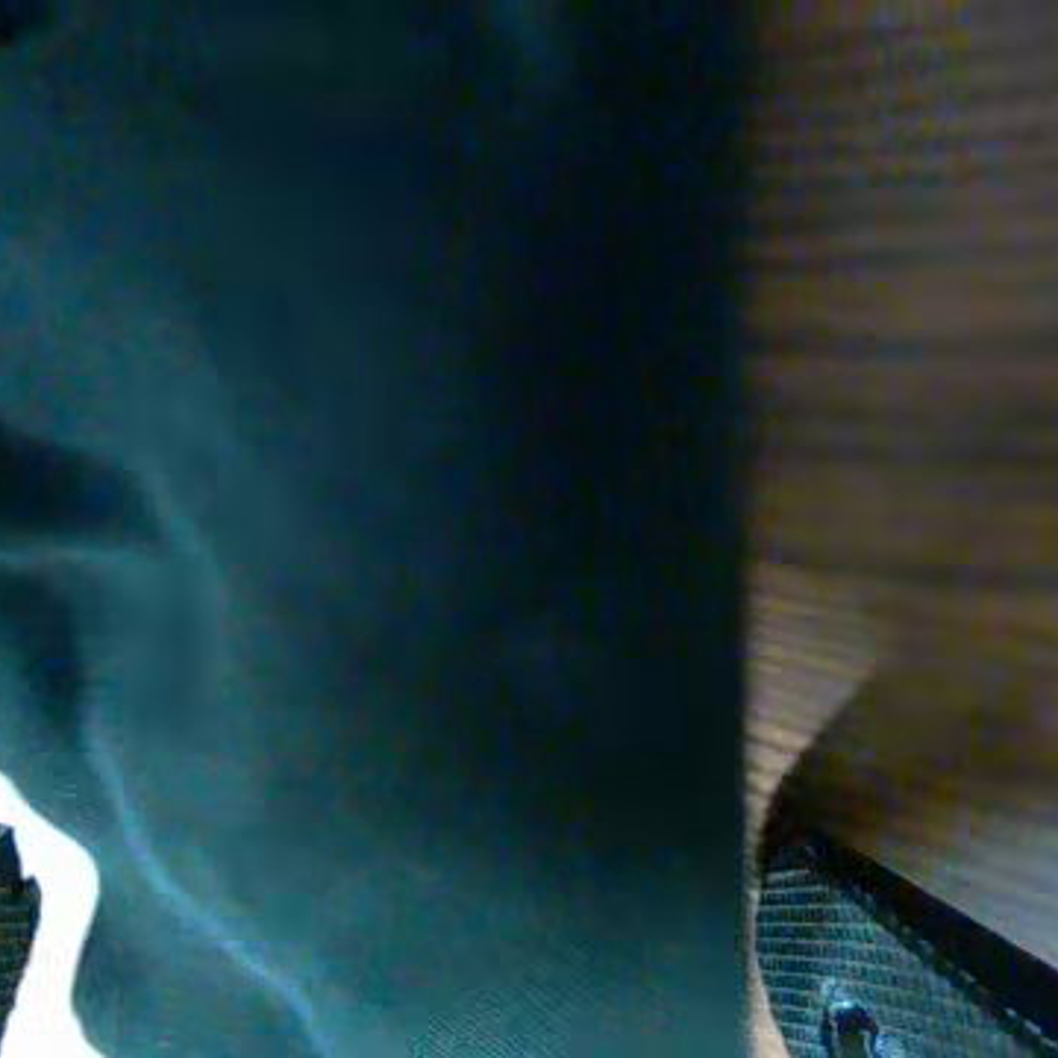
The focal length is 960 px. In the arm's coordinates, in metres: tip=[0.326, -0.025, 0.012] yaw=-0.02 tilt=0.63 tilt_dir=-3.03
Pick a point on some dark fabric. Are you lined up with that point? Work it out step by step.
Dark fabric: pixel (121, 342)
Going straight down, the gripper lands at: (494, 768)
Offset right in the picture ≈ -0.051 m
Offset up in the picture ≈ 0.041 m
Picture right, in the arm's axes = (cos(yaw), sin(yaw)) = (cos(-0.02), sin(-0.02)) = (1.000, -0.020)
Picture up, in the arm's axes = (-sin(yaw), cos(yaw)) = (0.020, 1.000)
Move = offset right * picture right + offset up * picture up = -0.051 * (1.000, -0.020) + 0.041 * (0.020, 1.000) = (-0.050, 0.042) m
Target = tip + move = (0.326, -0.025) + (-0.050, 0.042) = (0.276, 0.017) m
Distance to move = sqrt((-0.050)^2 + 0.042^2) = 0.065 m
Lined up (within 0.02 m)? 0.065 >= 0.02, so no
